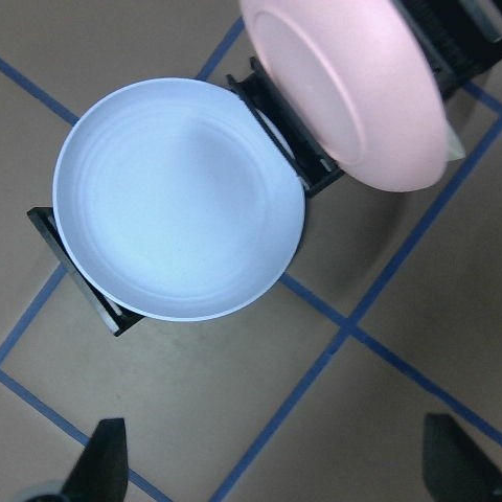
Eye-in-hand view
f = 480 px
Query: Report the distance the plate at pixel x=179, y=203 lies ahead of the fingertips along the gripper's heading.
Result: 0.239 m forward.
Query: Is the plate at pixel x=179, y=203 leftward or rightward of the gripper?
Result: Left, I think.
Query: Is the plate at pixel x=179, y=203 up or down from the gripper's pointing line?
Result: The gripper should go up.
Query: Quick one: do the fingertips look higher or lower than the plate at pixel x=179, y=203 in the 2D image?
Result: In the 2D image, the fingertips appear lower than the plate at pixel x=179, y=203.
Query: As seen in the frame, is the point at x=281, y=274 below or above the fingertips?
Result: In the frame, the point at x=281, y=274 is above the fingertips.
